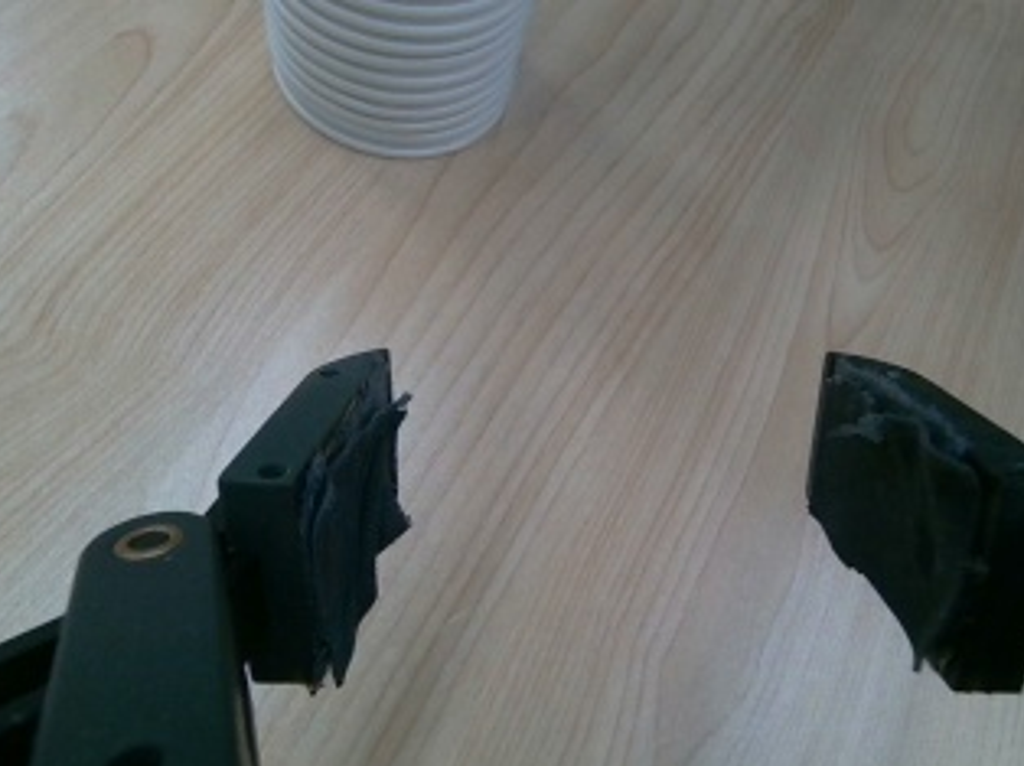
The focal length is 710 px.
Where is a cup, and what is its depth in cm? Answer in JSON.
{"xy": [392, 70], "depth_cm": 17.6}
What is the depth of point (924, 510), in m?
0.076
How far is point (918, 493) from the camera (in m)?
0.076
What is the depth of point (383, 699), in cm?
14.9
